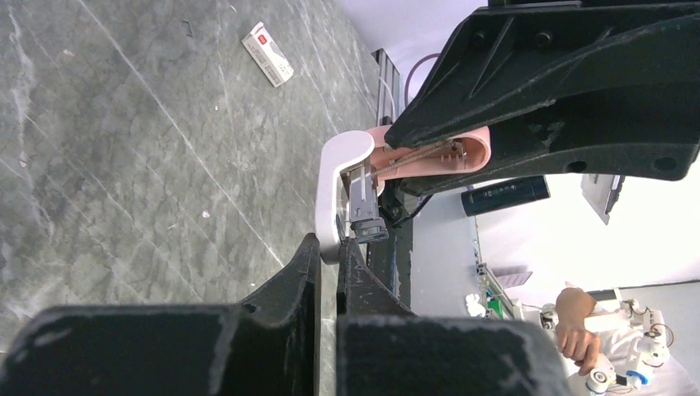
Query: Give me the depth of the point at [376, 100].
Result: 632 mm, roughly.
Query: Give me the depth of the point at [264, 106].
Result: 365 mm, roughly.
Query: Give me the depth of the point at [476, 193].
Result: 936 mm, roughly.
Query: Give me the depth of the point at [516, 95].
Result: 143 mm, roughly.
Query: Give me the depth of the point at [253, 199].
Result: 317 mm, roughly.
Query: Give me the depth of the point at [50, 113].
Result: 201 mm, roughly.
